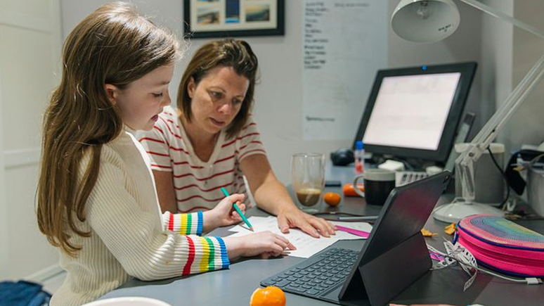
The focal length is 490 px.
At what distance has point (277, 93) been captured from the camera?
2480 millimetres

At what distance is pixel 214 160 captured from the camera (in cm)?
167

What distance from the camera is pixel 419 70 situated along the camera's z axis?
216 cm

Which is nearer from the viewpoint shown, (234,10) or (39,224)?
(39,224)

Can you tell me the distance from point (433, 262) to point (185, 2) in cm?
200

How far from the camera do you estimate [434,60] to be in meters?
2.31

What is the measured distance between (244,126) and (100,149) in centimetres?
80

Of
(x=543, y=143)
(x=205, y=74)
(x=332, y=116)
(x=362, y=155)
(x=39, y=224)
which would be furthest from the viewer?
(x=332, y=116)

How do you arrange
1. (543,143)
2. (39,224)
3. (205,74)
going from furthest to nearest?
1. (205,74)
2. (543,143)
3. (39,224)

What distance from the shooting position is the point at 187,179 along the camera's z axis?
164 cm

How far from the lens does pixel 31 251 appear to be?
8.95ft

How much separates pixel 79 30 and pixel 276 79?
157 cm

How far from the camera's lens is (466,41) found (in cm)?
227

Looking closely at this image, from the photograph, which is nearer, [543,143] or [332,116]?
[543,143]

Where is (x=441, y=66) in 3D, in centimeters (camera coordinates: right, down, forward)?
(71, -36, 207)

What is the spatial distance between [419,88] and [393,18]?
2.96 feet

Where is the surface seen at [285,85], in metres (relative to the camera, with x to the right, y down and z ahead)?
(0.07, -0.34, 2.47)

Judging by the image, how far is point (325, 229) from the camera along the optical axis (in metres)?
1.12

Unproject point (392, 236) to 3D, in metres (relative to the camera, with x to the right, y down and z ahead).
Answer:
(0.19, 0.13, 0.77)

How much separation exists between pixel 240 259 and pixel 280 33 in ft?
5.51

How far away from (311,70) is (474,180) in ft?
4.07

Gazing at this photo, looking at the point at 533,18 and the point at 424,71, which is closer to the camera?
the point at 533,18

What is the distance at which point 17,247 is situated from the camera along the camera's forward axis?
8.62ft
